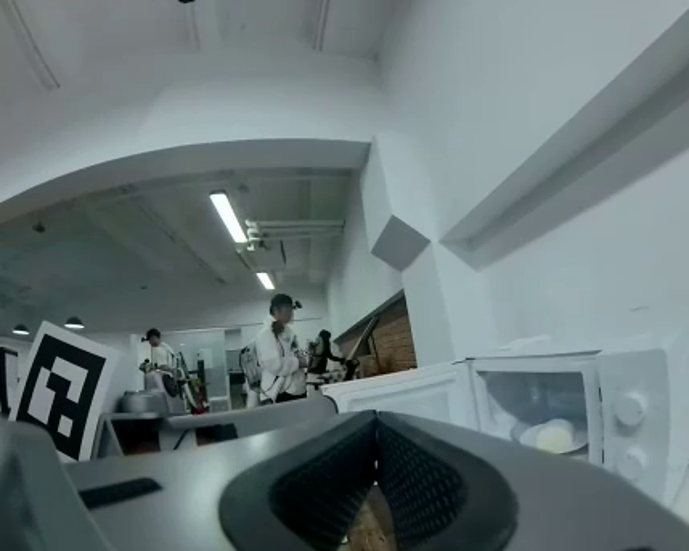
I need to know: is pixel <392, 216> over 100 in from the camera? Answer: No.
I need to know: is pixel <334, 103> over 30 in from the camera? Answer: Yes.
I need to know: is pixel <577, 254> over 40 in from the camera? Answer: No.
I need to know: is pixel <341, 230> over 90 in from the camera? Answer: Yes.
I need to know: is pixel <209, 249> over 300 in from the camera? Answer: No.
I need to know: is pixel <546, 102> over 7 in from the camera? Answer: Yes.
